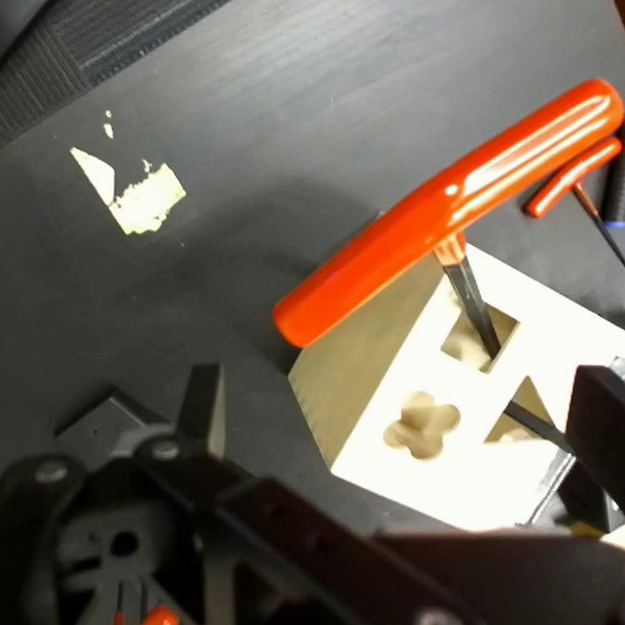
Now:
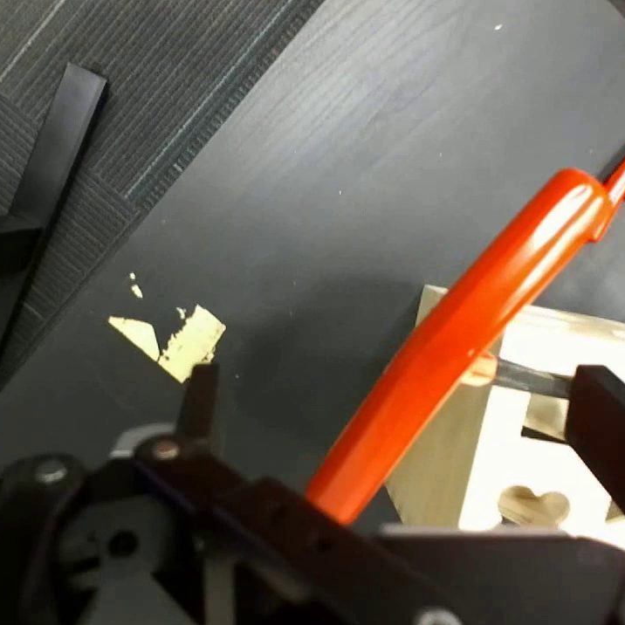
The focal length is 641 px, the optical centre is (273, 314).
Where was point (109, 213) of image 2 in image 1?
[59, 78]
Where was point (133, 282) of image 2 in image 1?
[107, 120]
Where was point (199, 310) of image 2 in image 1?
[165, 169]
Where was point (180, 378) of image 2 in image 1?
[126, 230]
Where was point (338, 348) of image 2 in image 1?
[285, 247]
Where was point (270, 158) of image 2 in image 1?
[276, 42]
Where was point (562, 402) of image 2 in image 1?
[475, 339]
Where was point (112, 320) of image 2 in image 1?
[74, 152]
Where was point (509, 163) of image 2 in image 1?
[487, 123]
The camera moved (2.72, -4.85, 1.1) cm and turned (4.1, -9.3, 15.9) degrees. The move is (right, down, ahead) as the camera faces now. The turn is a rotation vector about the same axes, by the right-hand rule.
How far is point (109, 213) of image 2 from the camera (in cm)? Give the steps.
Match in image 1: (59, 78)
Lens distortion: small
Without the rotation = (59, 78) rotated by (-4.1, 9.3, -15.9) degrees = (126, 187)
Disparity in y = 187 - 213 = -26 px
Pixels from centre = 187 - 314 = -127 px
Depth = (focal length · move down - pixels from centre · move ahead) / disparity = (641 · (-4.85) - (-127) · 1.1) / (-26) = (-3108.85 - (-139.7)) / (-26) = -2969.15 / (-26) = 114.2 cm
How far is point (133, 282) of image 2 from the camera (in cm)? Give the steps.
Match in image 1: (107, 120)
Lens distortion: small
Without the rotation = (107, 120) rotated by (-4.1, 9.3, -15.9) degrees = (177, 210)
Disparity in y = 210 - 282 = -72 px
Pixels from centre = 210 - 314 = -104 px
Depth = (focal length · move down - pixels from centre · move ahead) / disparity = (641 · (-4.85) - (-104) · 1.1) / (-72) = (-3108.85 - (-114.4)) / (-72) = -2994.45 / (-72) = 41.6 cm
